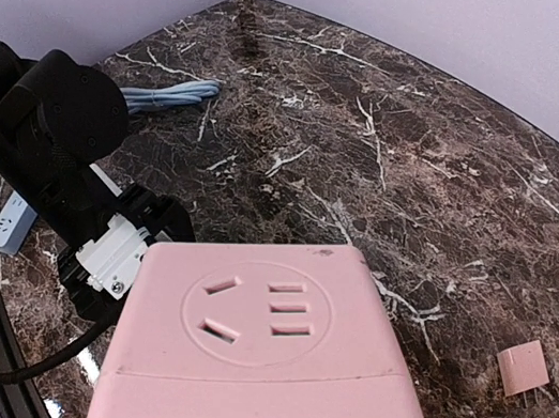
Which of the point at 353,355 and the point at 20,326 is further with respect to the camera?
the point at 20,326

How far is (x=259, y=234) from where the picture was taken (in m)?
0.38

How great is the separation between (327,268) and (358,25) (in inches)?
26.87

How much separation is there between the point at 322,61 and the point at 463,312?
433 mm

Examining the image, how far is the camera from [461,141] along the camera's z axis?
0.44 metres

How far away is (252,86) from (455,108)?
0.31 meters

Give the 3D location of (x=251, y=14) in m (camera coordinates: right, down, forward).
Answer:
(-0.054, -0.408, 0.694)

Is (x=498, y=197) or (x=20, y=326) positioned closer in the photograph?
(x=20, y=326)

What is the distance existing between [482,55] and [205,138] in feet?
1.47

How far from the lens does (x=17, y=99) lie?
0.16m

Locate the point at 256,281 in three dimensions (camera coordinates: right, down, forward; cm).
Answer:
(-0.5, 1.6, 8.2)

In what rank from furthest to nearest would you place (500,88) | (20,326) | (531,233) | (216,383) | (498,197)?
1. (500,88)
2. (498,197)
3. (531,233)
4. (20,326)
5. (216,383)

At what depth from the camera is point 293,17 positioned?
0.67 m

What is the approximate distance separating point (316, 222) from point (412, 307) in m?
0.13

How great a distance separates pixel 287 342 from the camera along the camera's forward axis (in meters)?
0.07

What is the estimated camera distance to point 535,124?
0.47m

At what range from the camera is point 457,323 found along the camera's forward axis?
308 millimetres

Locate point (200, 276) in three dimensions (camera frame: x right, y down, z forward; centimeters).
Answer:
(-1.8, 1.6, 8.2)

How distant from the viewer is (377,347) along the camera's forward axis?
68mm

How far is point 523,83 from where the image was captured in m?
0.46

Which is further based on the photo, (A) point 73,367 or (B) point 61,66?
(A) point 73,367

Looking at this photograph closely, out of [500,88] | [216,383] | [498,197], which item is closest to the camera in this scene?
[216,383]

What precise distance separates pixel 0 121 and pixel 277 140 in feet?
1.09
